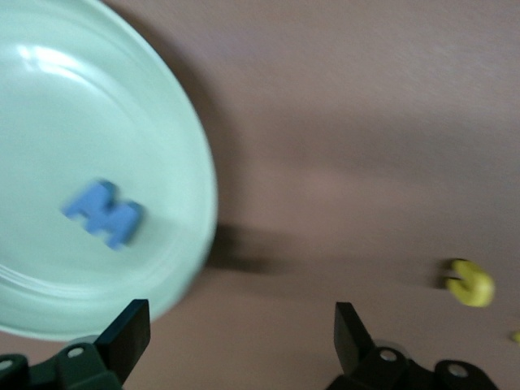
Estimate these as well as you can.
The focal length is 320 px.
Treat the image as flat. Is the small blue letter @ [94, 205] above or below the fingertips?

In the image, the small blue letter @ [94, 205] is above the fingertips.

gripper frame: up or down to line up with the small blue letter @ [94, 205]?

Move up.

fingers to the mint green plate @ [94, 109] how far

That's about 13.7 cm.

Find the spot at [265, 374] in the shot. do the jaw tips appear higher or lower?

The jaw tips are higher in the shot.

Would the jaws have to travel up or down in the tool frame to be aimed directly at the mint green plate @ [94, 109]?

The gripper should go up.

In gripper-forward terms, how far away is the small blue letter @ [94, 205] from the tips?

Approximately 2.0 cm.

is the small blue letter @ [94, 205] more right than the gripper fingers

no

